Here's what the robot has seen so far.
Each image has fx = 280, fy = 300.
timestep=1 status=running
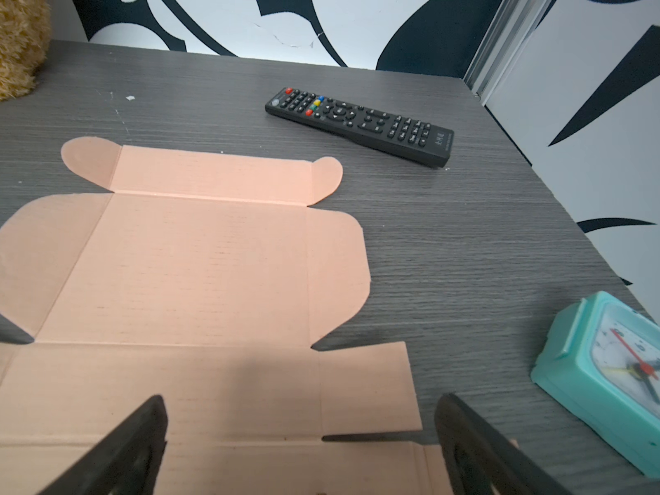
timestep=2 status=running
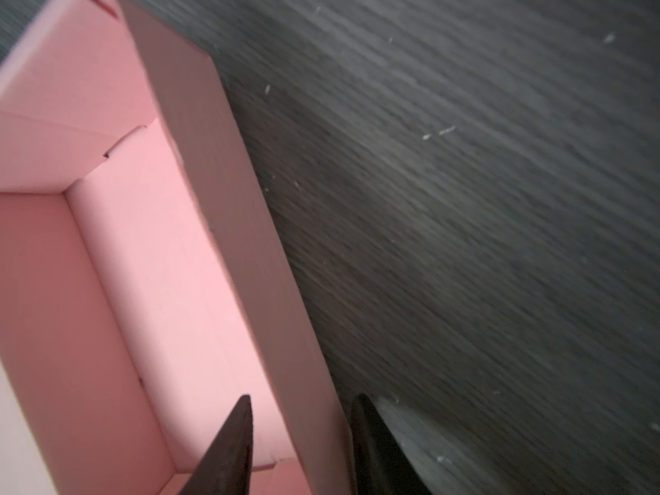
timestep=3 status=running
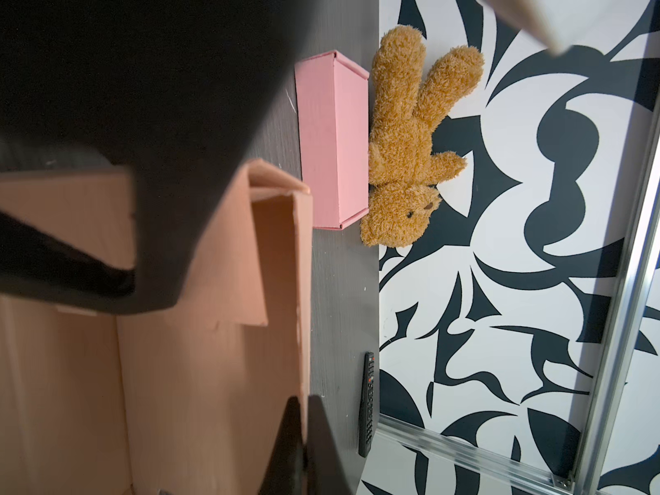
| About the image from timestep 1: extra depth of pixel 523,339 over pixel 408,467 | 53 millimeters |
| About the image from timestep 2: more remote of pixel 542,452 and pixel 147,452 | pixel 147,452 |
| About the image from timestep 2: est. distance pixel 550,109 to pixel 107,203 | 162 millimeters |
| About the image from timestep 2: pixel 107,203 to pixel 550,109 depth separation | 33 millimeters |
